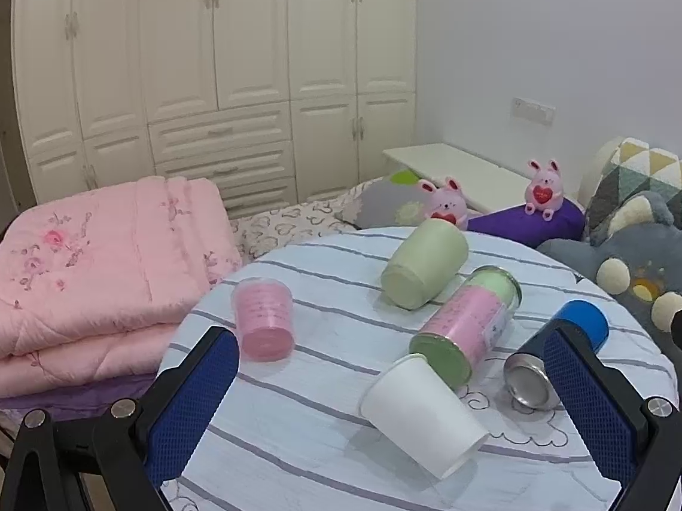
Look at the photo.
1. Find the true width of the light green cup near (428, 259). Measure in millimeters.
71 mm.
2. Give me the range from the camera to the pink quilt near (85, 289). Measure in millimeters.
632 mm.
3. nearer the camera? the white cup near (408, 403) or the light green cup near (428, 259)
The white cup.
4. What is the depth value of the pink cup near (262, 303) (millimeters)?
344 mm.
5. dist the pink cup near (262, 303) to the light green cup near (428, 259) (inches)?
7.5 in.
